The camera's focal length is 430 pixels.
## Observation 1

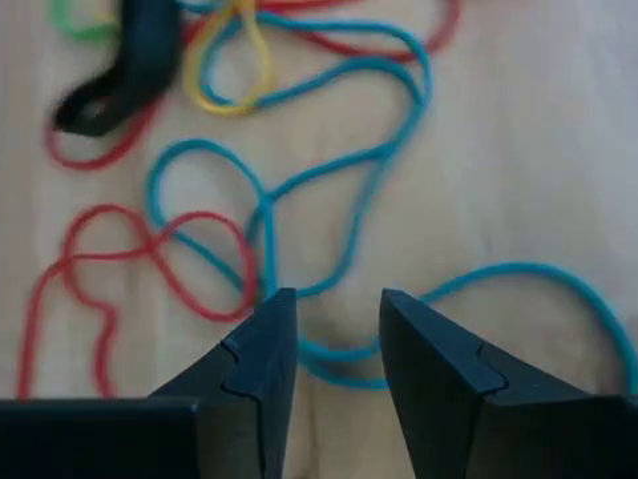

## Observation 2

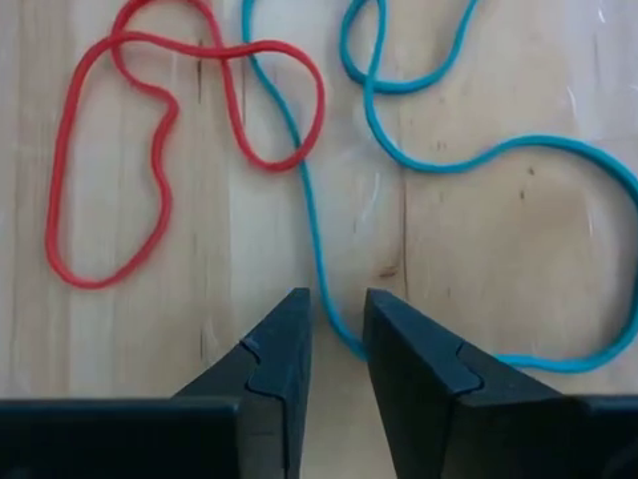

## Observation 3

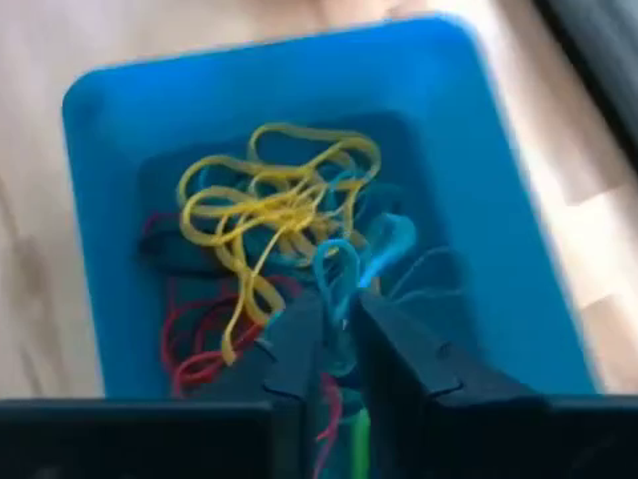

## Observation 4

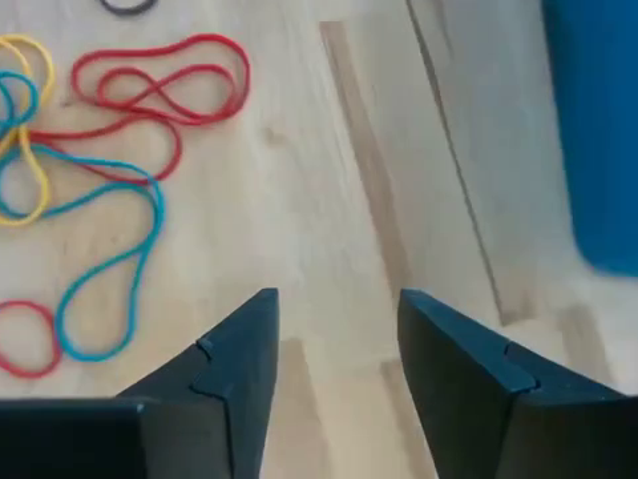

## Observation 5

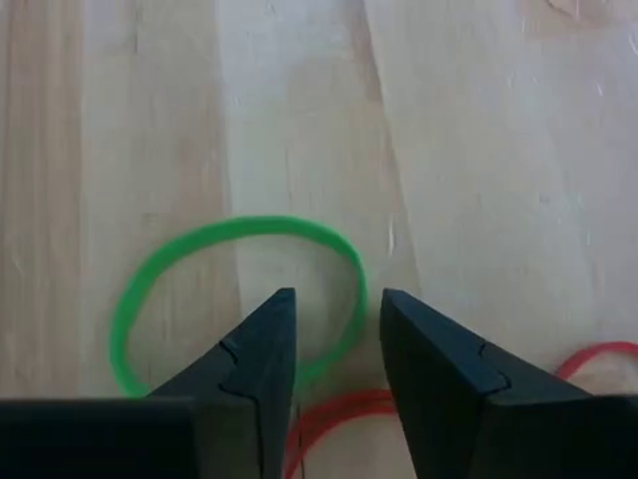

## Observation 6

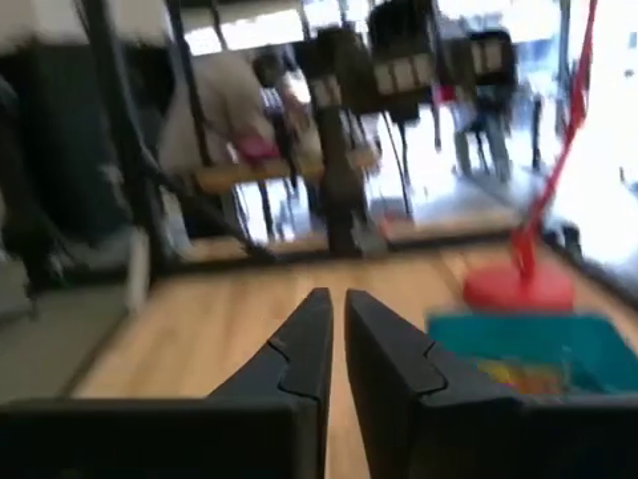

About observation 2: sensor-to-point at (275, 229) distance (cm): 10.5
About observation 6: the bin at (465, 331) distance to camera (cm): 50.1
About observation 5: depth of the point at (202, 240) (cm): 11.2
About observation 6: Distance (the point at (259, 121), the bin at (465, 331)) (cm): 153.4
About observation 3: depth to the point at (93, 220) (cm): 17.5
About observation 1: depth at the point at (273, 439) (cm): 6.9
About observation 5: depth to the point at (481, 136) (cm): 11.6
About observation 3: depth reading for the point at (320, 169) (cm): 24.5
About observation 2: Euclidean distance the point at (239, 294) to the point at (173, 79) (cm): 5.8
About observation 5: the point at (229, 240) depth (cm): 11.2
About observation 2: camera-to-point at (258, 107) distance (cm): 10.8
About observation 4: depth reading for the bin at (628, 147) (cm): 16.2
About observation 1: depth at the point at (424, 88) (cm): 12.6
